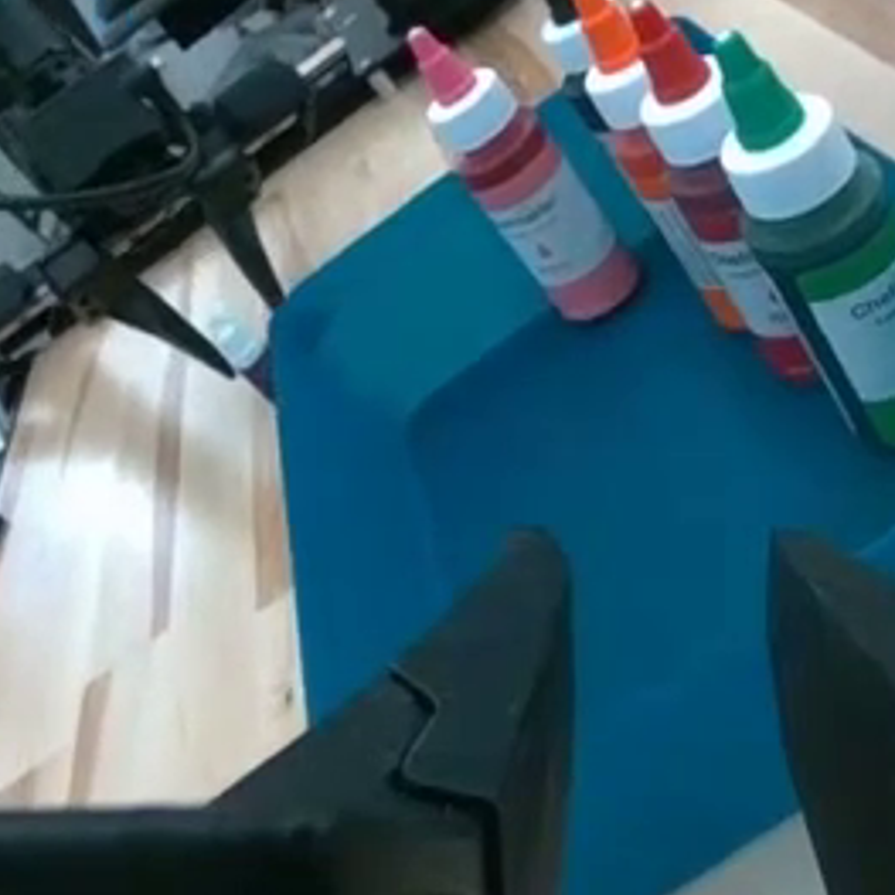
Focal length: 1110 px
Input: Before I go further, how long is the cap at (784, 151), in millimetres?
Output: I'd say 41 mm.
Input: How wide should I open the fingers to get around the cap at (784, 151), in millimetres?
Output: Approximately 23 mm.
